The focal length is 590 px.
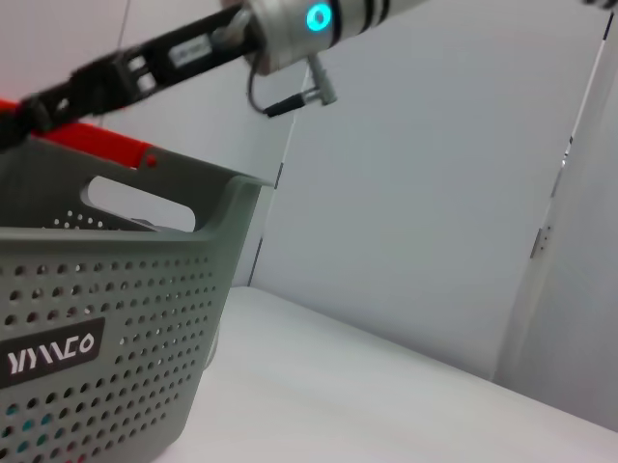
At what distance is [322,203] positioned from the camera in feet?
3.006

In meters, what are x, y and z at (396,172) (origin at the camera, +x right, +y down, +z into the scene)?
(0.138, -0.095, 0.873)

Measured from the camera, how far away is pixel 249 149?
0.832m

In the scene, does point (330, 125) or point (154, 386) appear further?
point (330, 125)

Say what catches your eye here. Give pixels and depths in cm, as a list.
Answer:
- bin (107, 329): 28.7 cm

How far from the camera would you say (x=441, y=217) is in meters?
0.853

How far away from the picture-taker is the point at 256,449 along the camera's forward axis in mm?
446

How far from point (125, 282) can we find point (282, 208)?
656 millimetres

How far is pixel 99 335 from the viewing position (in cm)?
28.2

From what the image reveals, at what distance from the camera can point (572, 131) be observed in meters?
0.792

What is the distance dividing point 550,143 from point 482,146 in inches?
3.45

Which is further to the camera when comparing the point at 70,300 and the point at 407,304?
the point at 407,304

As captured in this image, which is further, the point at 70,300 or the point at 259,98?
the point at 259,98

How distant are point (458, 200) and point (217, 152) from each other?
1.138ft

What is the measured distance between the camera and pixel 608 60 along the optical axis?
30.59 inches

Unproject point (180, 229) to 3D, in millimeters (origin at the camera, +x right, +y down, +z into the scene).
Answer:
(-161, -9, 768)

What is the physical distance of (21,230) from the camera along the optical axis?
22.3cm

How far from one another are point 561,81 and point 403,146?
22.4cm
